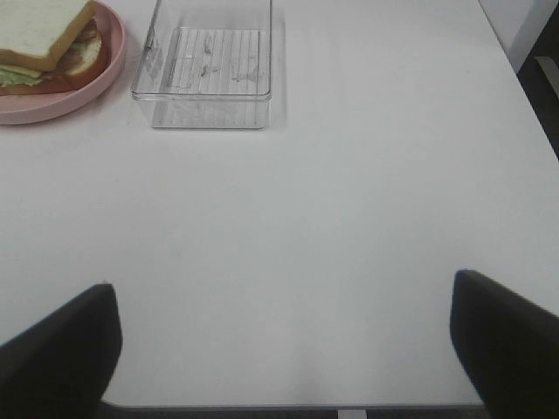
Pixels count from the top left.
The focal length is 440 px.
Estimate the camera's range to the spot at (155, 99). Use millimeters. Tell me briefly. The camera sees the spot at (155, 99) at a depth of 412 mm.
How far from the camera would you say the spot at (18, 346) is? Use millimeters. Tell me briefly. In this image, the depth of the spot at (18, 346) is roughly 85 mm.
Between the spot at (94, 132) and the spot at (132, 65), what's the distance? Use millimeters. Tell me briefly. From the spot at (94, 132) to the spot at (132, 65) it is 104 mm.
